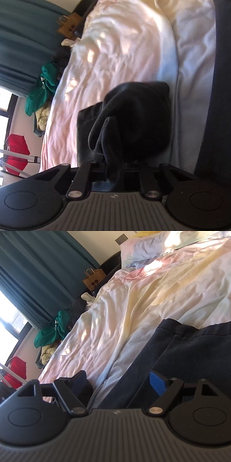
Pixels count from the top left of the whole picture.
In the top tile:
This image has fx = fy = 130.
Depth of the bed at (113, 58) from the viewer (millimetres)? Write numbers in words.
Two hundred eight millimetres.
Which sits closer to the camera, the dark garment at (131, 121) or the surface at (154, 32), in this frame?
The dark garment at (131, 121).
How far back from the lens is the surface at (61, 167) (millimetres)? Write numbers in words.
Eighty-six millimetres.
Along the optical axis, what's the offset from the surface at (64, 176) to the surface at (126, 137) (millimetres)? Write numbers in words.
Twenty-six millimetres.
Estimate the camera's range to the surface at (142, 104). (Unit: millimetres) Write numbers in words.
One hundred millimetres.
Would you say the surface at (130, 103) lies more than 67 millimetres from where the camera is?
Yes.
